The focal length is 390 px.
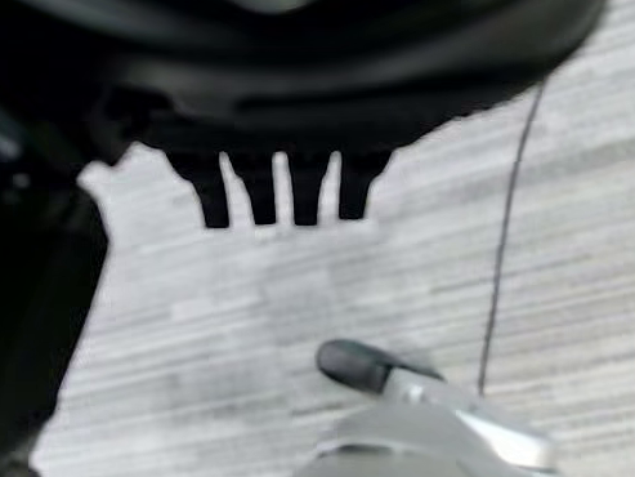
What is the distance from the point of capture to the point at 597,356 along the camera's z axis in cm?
58.6

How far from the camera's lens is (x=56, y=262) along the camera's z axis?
0.244 ft

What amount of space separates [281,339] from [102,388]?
14.23 inches

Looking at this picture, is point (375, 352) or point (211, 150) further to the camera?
point (375, 352)

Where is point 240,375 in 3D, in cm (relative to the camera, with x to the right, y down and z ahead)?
(-13.3, 23.4, 65.7)

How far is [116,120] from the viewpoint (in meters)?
0.068

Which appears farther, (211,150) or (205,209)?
(205,209)

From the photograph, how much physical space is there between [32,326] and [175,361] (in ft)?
2.193

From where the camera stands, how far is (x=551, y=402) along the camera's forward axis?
592 mm

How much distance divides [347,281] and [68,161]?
0.588m

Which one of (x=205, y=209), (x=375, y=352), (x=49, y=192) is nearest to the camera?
(x=49, y=192)

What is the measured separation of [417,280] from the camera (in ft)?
2.060

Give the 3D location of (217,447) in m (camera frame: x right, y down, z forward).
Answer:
(-0.172, 0.357, 0.654)

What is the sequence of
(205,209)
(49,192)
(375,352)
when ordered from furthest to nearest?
(375,352) > (205,209) > (49,192)

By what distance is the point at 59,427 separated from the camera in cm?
71.7

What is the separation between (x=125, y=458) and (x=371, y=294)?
0.534m

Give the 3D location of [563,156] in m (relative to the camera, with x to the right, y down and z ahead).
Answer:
(0.376, -0.125, 0.619)

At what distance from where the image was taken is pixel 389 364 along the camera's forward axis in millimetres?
536

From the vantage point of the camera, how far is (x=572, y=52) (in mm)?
65

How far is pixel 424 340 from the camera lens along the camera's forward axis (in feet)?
2.026

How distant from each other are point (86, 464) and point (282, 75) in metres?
0.887

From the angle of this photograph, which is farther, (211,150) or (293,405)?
(293,405)

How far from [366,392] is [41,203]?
0.537 m
